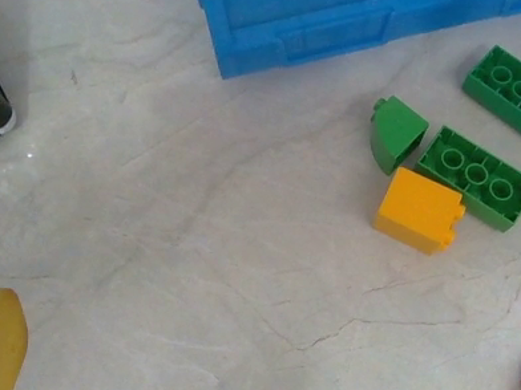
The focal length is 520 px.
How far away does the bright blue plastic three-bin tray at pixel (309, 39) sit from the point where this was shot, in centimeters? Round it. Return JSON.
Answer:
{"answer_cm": 33}
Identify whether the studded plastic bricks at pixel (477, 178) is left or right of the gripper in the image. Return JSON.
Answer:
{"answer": "right"}
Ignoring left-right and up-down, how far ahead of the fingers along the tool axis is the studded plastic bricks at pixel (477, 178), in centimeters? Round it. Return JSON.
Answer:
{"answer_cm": 20}
